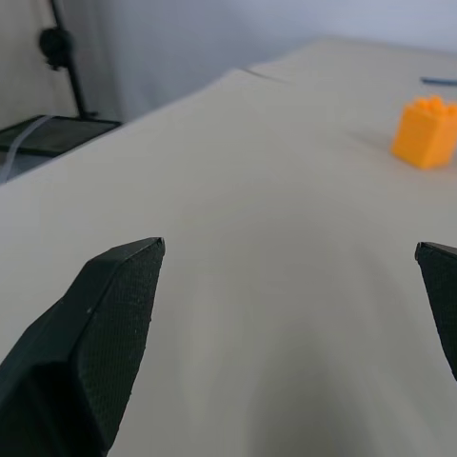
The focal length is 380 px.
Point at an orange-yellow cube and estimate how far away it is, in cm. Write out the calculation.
Location: (428, 133)
Edge pixels: (415, 167), (441, 98)
Apparent span = sqrt((441 - 415)^2 + (167 - 98)^2) = 74 px
Real span ≈ 5.4 cm
Depth = focal length * real span / apparent span = 380 * 5.4 / 74 = 27.7 cm
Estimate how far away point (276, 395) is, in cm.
13.7
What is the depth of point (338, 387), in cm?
14.0
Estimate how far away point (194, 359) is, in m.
0.147
